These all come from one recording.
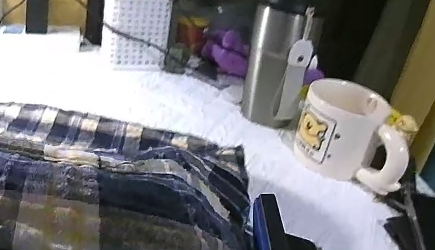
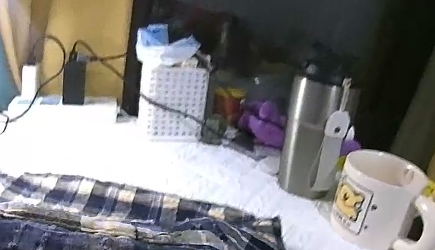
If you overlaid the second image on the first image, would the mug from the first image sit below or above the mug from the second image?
above
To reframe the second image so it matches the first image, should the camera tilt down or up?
down
